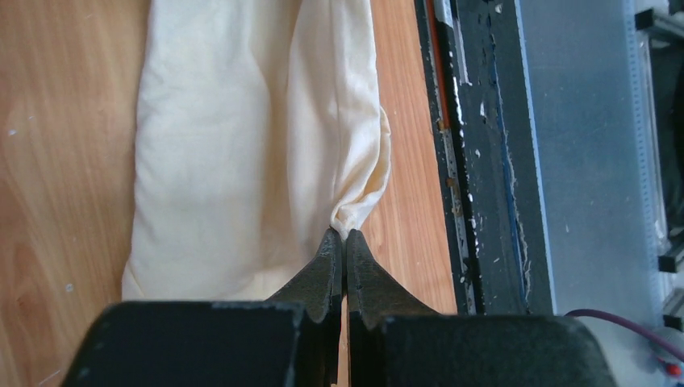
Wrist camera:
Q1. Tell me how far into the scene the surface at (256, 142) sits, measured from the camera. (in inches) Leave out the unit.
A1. 7.3

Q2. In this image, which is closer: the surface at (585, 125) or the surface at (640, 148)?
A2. surface at (585, 125)

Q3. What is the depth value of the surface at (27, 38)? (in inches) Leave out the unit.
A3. 5.8

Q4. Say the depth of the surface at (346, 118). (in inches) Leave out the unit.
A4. 5.9

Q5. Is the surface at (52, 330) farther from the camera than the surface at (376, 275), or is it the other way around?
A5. surface at (52, 330)

